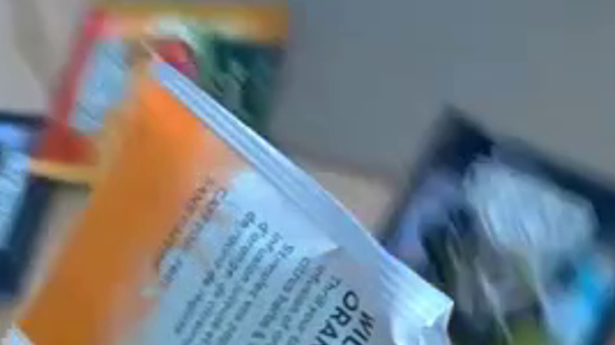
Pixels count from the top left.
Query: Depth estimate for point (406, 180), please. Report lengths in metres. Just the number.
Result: 0.203
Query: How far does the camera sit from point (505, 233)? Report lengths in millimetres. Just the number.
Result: 182
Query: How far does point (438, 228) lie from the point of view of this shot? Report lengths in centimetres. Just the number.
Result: 19.0
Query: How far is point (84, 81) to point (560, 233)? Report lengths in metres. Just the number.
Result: 0.159
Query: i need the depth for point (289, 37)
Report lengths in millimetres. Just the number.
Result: 238
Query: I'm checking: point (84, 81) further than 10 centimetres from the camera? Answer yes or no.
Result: Yes.
